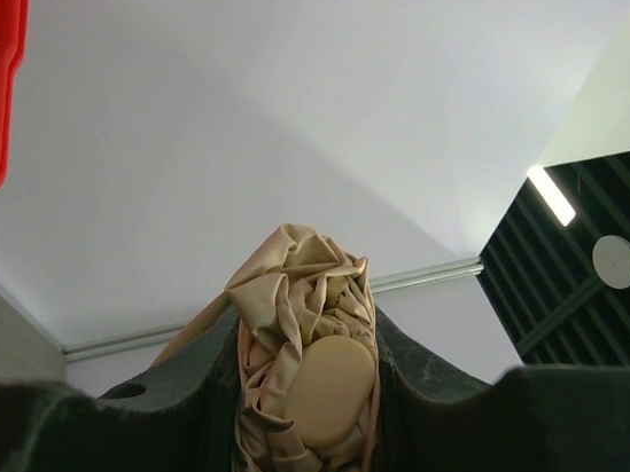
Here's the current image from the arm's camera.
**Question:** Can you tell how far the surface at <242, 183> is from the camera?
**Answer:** 26.5 inches

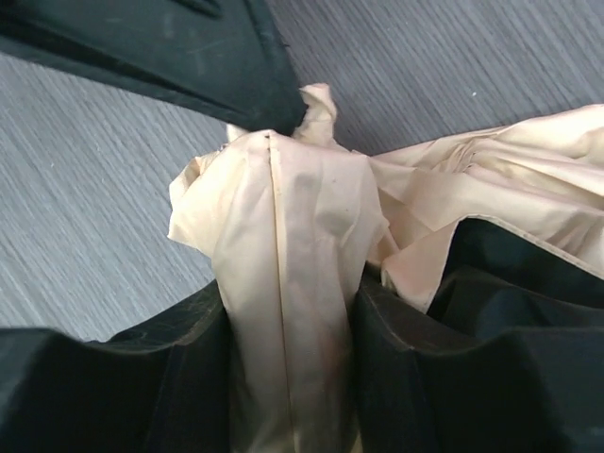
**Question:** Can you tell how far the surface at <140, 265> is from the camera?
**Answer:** 6.7 inches

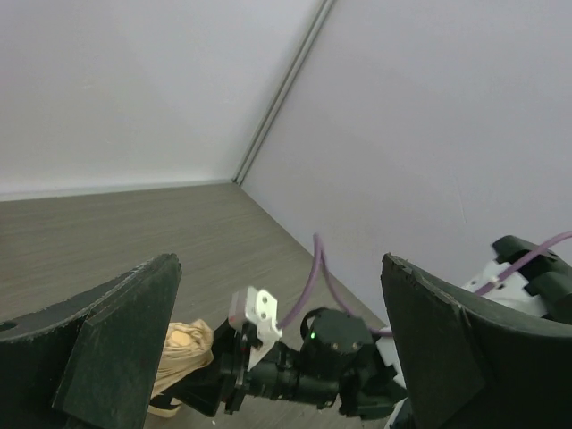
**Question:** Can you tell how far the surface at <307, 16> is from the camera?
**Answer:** 34.4 inches

